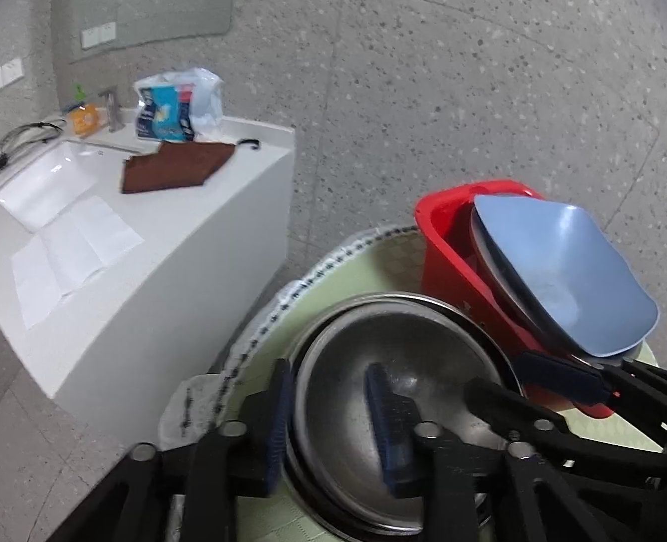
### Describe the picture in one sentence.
A black gripper is over metal bowls on a round, cloth-covered table beside a red container holding a blue dish, with a white sink counter to the left.

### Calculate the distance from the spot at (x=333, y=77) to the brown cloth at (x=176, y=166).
327 millimeters

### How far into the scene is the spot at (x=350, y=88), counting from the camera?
511 millimeters

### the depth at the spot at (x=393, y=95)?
493 millimeters

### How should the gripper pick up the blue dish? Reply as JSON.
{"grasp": "pinch the exposed rim", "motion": "lift slowly straight up", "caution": "avoid dragging the items beneath it"}

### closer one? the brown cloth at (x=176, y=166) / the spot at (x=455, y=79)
the spot at (x=455, y=79)

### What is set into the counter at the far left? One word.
Sink

